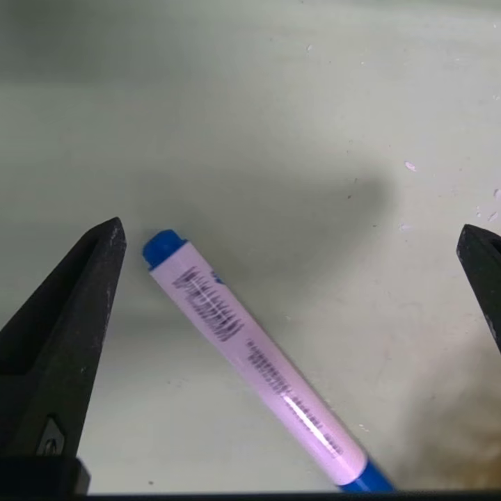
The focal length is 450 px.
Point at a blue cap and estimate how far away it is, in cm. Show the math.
Pixel: (167, 242)
Endpoints: (145, 259), (176, 234)
Apparent size = √((176 − 145)² + (259 − 234)²) = 40 px
Physical size ≈ 1.4 cm
Depth = focal length × physical size ÷ apparent size = 450 × 1.4 ÷ 40 = 15.8 cm
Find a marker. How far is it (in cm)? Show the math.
Pixel: (183, 273)
Endpoints: (249, 384), (283, 355)
Apparent size = √((283 − 249)² + (384 − 355)²) = 45 px
Physical size ≈ 1.6 cm
Depth = focal length × physical size ÷ apparent size = 450 × 1.6 ÷ 45 = 16.0 cm
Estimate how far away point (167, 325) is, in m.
0.16
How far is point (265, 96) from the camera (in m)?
0.15
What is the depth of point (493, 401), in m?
0.17
